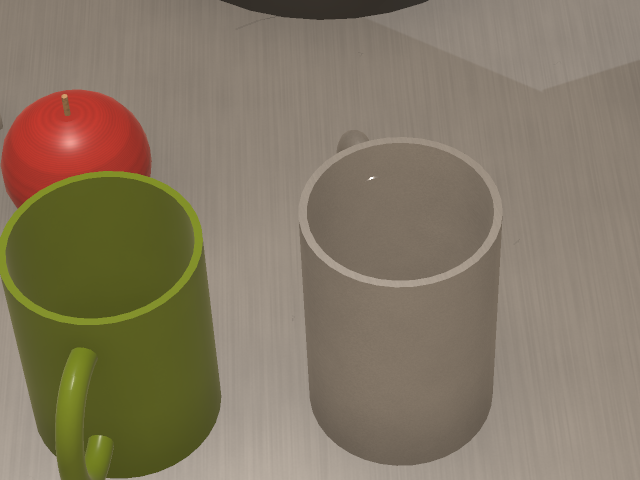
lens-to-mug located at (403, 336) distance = 68 cm
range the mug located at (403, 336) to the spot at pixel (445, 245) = 7 cm
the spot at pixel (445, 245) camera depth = 74 cm
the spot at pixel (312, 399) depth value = 75 cm
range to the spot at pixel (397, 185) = 73 cm
